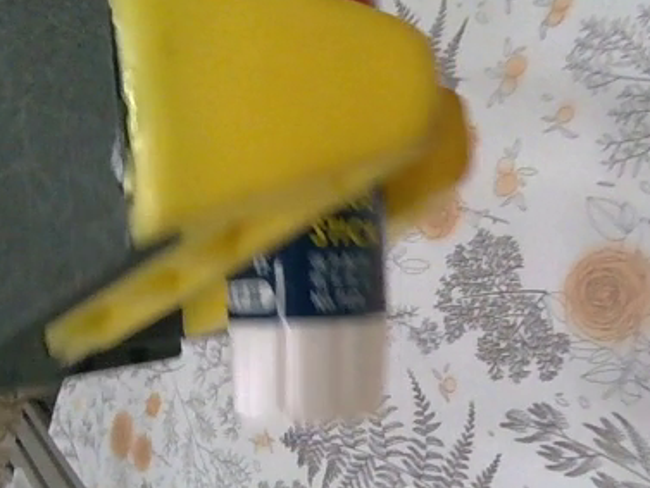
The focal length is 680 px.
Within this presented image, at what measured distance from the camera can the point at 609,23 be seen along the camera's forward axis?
0.994 feet

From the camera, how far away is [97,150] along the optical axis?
0.247 feet

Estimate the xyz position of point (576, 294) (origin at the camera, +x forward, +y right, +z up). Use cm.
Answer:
(28.6, 11.0, -2.2)

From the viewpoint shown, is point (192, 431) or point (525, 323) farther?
point (192, 431)

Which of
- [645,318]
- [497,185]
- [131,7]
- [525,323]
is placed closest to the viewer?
[131,7]

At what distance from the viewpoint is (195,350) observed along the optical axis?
0.506 m

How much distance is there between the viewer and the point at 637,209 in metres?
0.274

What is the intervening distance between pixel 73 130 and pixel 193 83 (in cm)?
1.4

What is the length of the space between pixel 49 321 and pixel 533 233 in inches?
10.41

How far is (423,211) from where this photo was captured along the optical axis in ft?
0.373

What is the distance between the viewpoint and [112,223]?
7.4 cm

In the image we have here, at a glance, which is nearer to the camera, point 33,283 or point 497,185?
point 33,283

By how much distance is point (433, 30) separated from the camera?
38.8cm

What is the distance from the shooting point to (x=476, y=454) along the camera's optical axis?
307 mm

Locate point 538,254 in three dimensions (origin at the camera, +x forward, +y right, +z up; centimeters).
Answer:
(30.5, 9.9, -0.5)

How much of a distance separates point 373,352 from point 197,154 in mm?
39

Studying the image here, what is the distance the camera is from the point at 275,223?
85mm

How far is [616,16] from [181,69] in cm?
28.3

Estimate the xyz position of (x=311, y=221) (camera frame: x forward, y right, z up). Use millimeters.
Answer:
(93, -2, 3)

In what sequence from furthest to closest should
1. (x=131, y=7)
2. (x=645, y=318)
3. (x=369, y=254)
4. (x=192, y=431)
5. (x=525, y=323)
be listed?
1. (x=192, y=431)
2. (x=525, y=323)
3. (x=645, y=318)
4. (x=369, y=254)
5. (x=131, y=7)

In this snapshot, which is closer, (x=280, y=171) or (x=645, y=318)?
(x=280, y=171)
